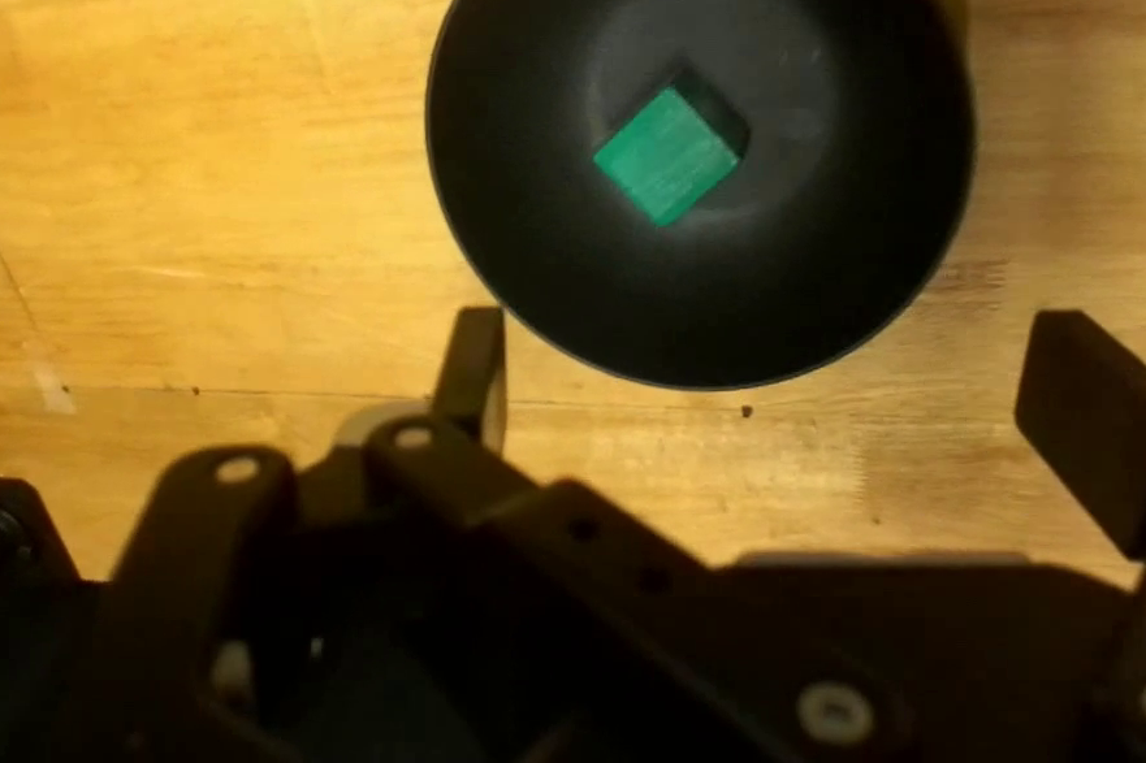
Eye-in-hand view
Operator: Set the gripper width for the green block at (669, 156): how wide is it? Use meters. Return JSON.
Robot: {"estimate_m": 0.05}
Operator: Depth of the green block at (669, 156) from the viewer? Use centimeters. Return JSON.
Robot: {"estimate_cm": 34}
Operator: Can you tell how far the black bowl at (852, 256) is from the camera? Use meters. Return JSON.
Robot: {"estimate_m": 0.34}
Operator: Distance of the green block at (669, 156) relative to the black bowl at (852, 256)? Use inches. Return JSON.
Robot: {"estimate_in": 3}
